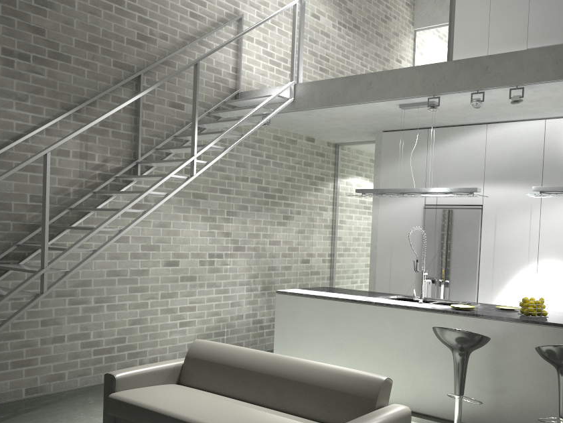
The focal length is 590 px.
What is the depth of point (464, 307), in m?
5.357
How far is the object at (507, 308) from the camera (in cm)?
553.6
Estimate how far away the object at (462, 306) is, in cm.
536.6
